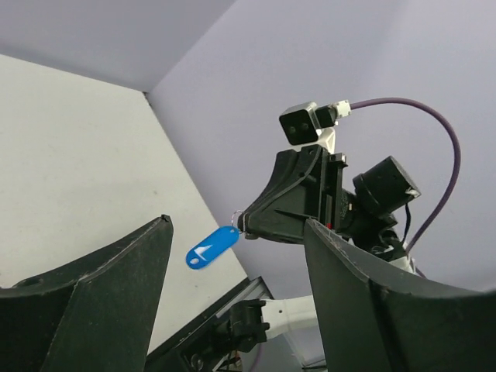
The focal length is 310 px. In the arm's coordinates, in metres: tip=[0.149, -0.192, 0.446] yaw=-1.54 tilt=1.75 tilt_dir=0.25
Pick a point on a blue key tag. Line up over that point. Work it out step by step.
Blue key tag: pixel (211, 248)
Where the gripper would land: below the picture
Gap right in the picture ~ 0.037 m
Gap up in the picture ~ 0.050 m
Picture right, in the arm's axes = (cos(yaw), sin(yaw)) = (cos(-1.54), sin(-1.54)) = (0.031, -1.000)
Picture up, in the arm's axes = (-sin(yaw), cos(yaw)) = (1.000, 0.031)
Move = gap right * picture right + gap up * picture up = 0.037 * (0.031, -1.000) + 0.050 * (1.000, 0.031) = (0.051, -0.035) m
New position = tip + move = (0.149, -0.192) + (0.051, -0.035) = (0.200, -0.227) m
Distance to move = sqrt(0.051**2 + (-0.035)**2) = 0.062 m
Lined up already (within 0.02 m)? 0.062 >= 0.02, so no
